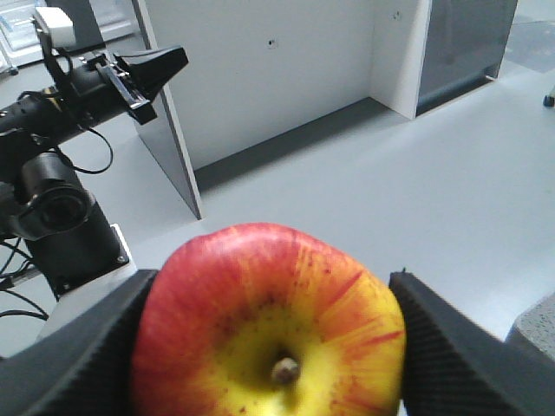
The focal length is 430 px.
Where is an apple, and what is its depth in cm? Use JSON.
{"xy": [264, 322], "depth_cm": 9.6}
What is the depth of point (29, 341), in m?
1.380
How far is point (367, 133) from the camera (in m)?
2.113
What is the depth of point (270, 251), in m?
0.100
